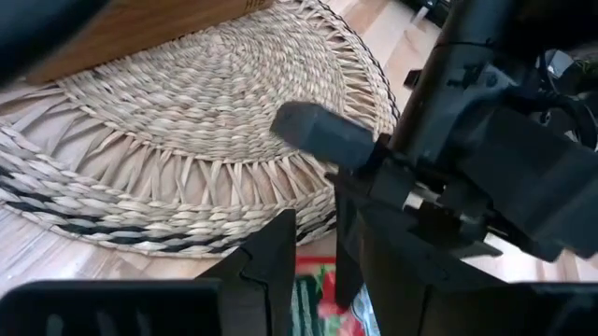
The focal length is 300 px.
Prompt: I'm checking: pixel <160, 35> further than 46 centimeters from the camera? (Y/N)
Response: N.

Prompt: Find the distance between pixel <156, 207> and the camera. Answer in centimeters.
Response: 17.0 centimeters.

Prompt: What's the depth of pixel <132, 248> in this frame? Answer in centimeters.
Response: 15.6 centimeters.

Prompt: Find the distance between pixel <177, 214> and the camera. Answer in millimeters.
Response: 173 millimeters.

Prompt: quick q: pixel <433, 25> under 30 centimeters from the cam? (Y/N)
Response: N.

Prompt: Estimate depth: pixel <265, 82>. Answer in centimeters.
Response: 26.2 centimeters.

